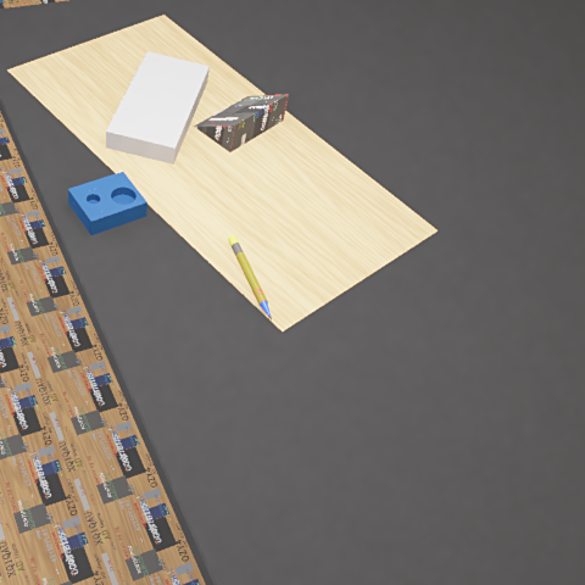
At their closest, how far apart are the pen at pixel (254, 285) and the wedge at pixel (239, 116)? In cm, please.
15.0 centimetres

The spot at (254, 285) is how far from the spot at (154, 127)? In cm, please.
25.6 centimetres

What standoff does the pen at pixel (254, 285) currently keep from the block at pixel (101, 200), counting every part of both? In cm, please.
9.7 centimetres

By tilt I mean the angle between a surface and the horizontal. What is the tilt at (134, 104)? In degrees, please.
0°

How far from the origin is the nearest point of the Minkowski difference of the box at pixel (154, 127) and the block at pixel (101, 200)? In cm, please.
5.5 centimetres

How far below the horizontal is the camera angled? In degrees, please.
48°

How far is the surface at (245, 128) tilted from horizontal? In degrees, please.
89°

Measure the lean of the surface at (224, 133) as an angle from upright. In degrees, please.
0°

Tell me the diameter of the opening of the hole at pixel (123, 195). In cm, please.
2.8 centimetres

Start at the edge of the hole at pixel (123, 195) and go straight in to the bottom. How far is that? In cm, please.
1.2 centimetres

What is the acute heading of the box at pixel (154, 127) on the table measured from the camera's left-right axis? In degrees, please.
80°

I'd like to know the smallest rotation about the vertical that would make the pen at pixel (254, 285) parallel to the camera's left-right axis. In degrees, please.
67°

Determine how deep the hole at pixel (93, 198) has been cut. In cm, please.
0.9 centimetres

